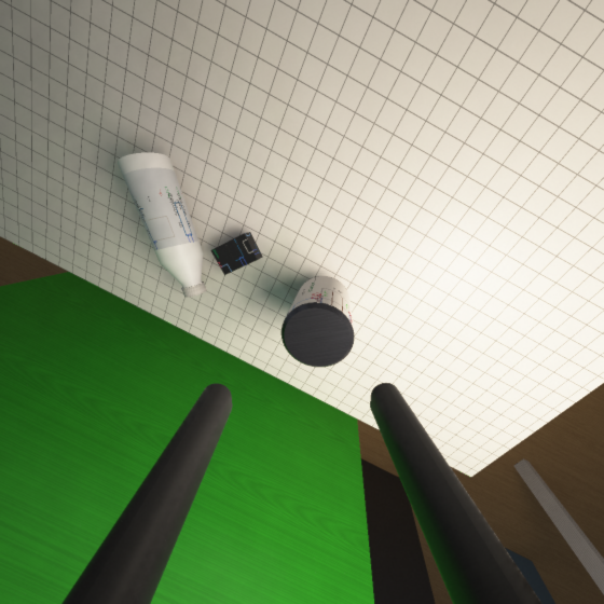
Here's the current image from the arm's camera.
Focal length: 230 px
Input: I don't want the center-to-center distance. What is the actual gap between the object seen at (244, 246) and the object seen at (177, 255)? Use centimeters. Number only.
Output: 1.4
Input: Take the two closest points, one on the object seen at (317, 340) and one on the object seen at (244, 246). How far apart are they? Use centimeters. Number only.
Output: 6.7
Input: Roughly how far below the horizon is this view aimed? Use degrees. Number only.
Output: 67
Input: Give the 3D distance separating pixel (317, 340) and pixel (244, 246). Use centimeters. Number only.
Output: 15.6
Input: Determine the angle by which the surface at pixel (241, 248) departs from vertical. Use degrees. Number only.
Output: 90
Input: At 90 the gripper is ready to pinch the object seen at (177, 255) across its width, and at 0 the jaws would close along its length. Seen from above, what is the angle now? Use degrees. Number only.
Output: 78
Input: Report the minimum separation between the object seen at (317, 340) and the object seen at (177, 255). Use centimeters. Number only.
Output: 12.7
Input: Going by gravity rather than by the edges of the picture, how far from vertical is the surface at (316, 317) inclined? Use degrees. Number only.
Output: 90
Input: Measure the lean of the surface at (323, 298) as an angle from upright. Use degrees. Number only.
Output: 1
